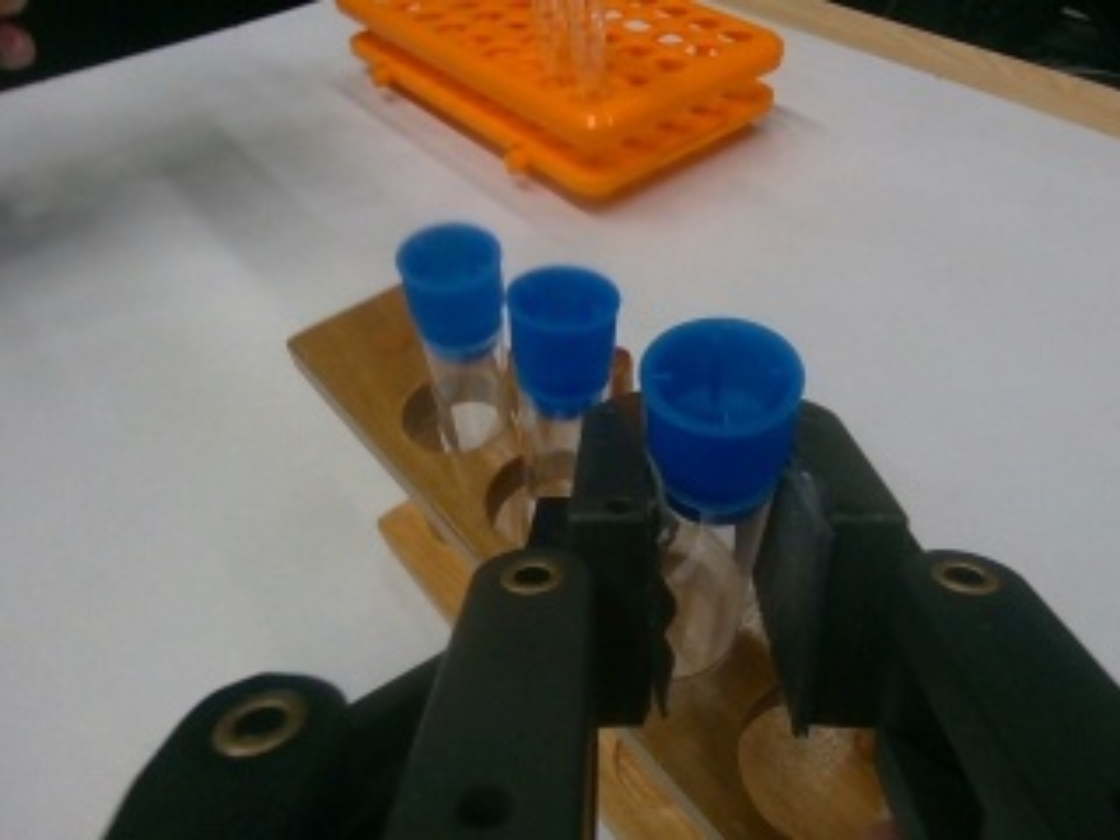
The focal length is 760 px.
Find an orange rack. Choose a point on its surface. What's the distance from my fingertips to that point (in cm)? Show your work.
Where the fingertips would meet: pixel (688, 463), depth ≈ 11.2 cm
Orange rack: pixel (453, 50), depth ≈ 36.7 cm
Forward = object depth − fingertip depth = 36.7 − 11.2 = 25.5 cm
Right of the fingertips ≈ -9.4 cm
Down from the fingertips ≈ -18.5 cm
Straight-line distance = √(forward² + right² + down²) = √(25.5² + (-9.4)² + (-18.5)²) = 32.9 cm
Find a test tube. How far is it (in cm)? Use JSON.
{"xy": [719, 365], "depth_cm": 7.8}
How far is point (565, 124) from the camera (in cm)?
31.8
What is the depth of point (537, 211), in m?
0.351
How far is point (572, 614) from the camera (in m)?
0.065
